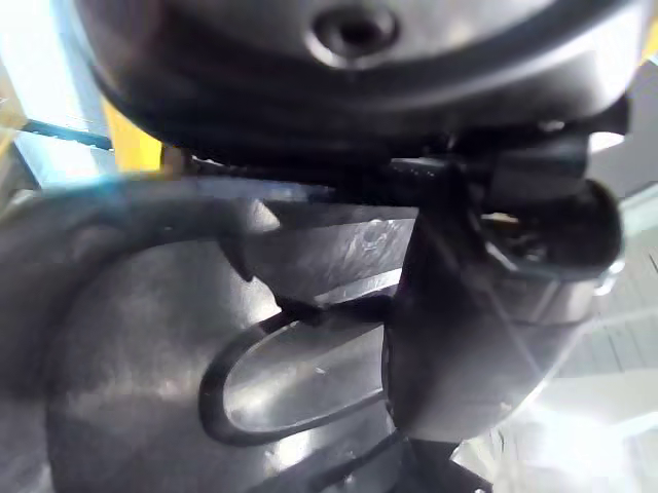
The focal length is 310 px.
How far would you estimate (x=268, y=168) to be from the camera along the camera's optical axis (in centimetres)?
6.4

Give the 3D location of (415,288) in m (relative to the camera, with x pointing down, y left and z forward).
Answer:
(0.006, -0.017, 0.071)

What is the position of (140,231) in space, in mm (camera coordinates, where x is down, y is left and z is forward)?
(-7, 41, 63)

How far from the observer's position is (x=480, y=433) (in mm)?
82

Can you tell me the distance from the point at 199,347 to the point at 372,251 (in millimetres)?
59

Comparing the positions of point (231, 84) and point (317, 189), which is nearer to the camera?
point (231, 84)

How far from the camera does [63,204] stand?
0.052 m

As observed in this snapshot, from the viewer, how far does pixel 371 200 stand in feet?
0.239

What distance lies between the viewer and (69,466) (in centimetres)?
7.3

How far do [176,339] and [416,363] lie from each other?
0.066 meters

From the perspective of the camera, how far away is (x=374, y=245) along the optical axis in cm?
9.3

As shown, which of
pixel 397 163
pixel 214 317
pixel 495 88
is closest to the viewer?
pixel 495 88

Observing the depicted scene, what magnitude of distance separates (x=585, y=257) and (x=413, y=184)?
0.034 meters

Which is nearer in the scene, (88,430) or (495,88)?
(495,88)

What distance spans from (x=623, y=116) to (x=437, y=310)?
4.7 cm

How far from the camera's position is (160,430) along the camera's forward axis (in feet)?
0.311

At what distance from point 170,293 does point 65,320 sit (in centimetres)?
2.1

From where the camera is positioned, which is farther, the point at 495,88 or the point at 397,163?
the point at 397,163

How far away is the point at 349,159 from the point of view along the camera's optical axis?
0.060m

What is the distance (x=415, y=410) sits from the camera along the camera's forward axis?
0.275ft

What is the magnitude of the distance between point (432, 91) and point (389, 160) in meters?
0.018

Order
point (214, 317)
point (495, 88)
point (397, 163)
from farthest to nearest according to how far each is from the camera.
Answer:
point (214, 317) → point (397, 163) → point (495, 88)

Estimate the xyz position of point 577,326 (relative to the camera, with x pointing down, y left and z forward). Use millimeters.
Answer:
(12, -44, 58)
